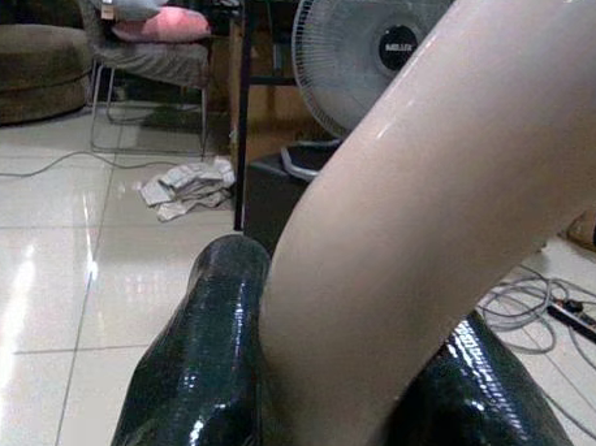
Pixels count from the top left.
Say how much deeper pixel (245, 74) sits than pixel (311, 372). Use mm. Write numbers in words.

One thousand two hundred sixty-seven millimetres

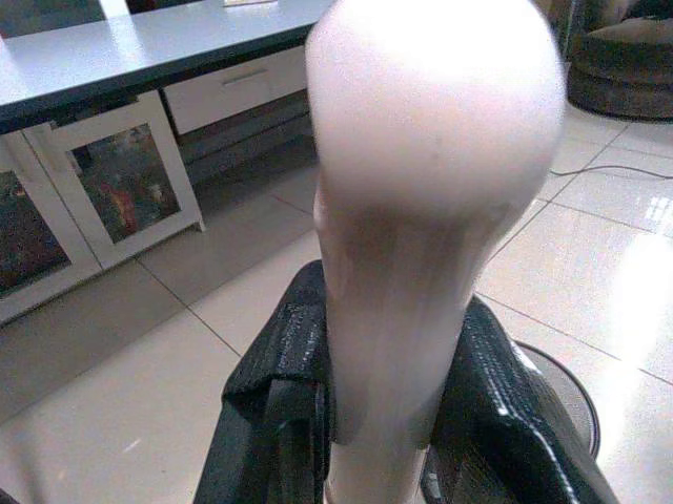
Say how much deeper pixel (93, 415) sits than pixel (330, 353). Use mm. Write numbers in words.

Eight hundred forty millimetres

